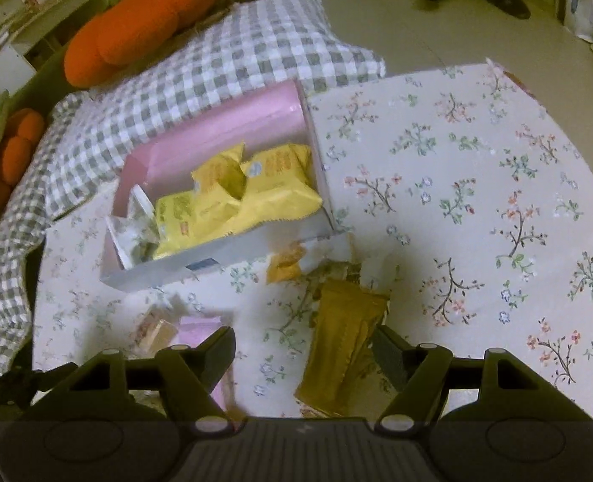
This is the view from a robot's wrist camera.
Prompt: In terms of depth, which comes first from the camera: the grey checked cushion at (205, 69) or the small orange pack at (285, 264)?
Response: small orange pack

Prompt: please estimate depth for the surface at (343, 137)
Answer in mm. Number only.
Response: 325

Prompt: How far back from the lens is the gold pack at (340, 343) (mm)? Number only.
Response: 183

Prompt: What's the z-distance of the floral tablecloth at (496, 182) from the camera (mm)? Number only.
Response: 250

